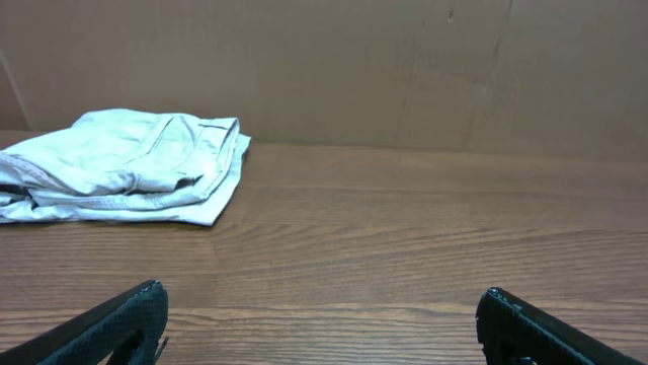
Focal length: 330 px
whats the distance gripper tips -> the off-white cloth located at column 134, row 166
In inches, please. No need to be exact.
roughly 16in
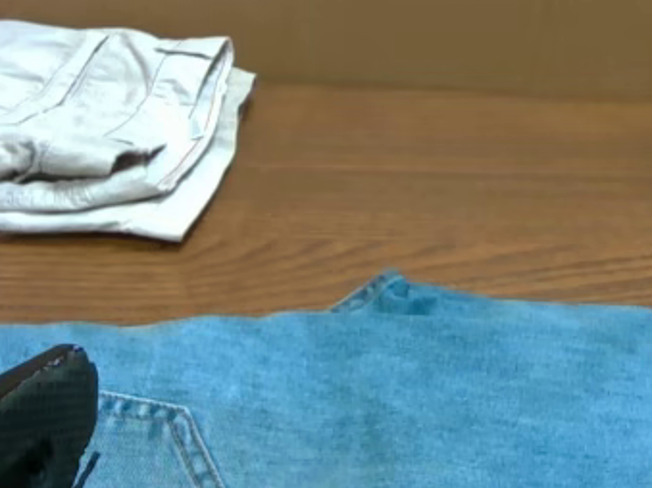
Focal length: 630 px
whats the distance gripper tips -> the jeans located at column 422, row 396
In inches, please. No need to be exact.
roughly 9in
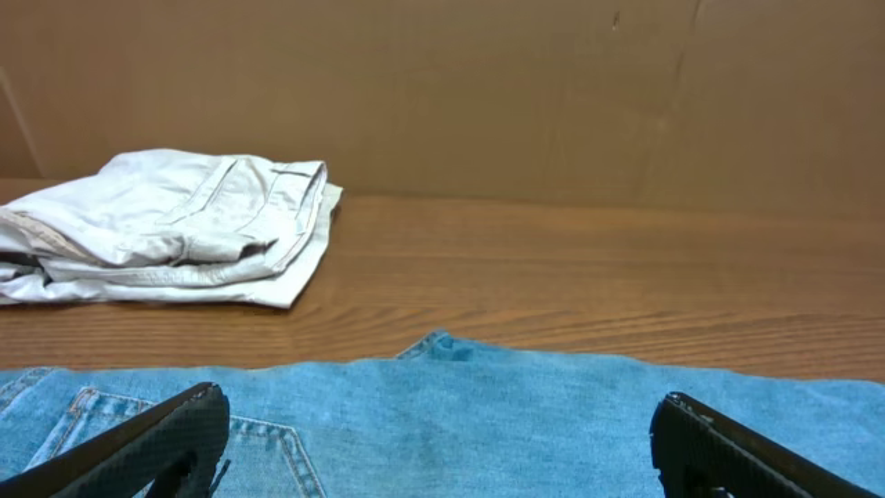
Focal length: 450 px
whats the distance gripper tips -> the off-white cloth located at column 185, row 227
In inches, please. No need to be exact.
roughly 16in
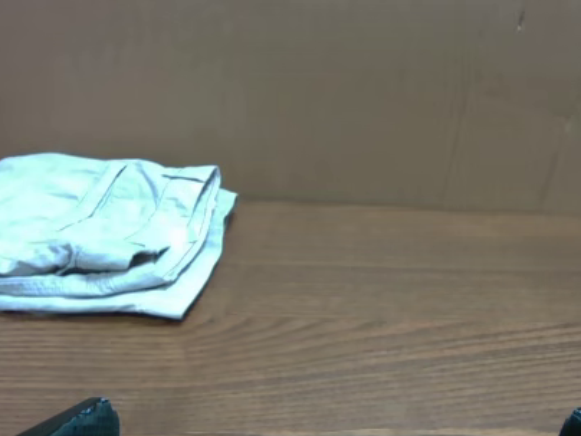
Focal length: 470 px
whats the distance gripper tips -> the off-white cloth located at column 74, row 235
In inches, please. No need to be exact.
roughly 16in
